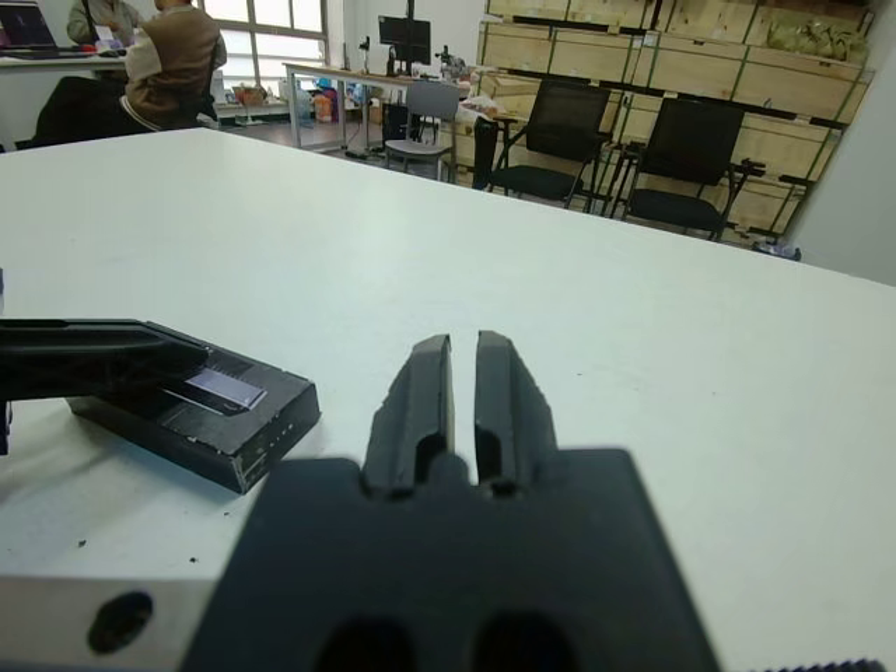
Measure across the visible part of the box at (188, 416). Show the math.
Actual size ≈ 5.7 cm
Endpoints: (169, 458), (222, 349)
Size in pixels = √((222 - 169)² + (458 - 349)²) = 121 px
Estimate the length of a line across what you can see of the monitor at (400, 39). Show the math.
Actual size ≈ 42.7 cm
Endpoints: (380, 37), (430, 43)
Size in pixels = √((430 - 380)² + (43 - 37)²) = 50 px
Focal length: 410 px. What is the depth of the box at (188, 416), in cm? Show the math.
Distance from the camera = focal length × actual size / size in pixels = 410 × 5.7 / 121 = 19.3 cm
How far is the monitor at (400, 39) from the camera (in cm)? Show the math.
Distance from the camera = focal length × actual size / size in pixels = 410 × 42.7 / 50 = 350.1 cm
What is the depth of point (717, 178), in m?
2.217
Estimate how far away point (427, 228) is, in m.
0.508
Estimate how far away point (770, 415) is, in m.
0.272
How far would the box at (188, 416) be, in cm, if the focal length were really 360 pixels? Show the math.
Distance from the camera = focal length × actual size / size in pixels = 360 × 5.7 / 121 = 17.0 cm
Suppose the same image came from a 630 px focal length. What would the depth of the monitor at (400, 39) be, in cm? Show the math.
Distance from the camera = focal length × actual size / size in pixels = 630 × 42.7 / 50 = 538.0 cm
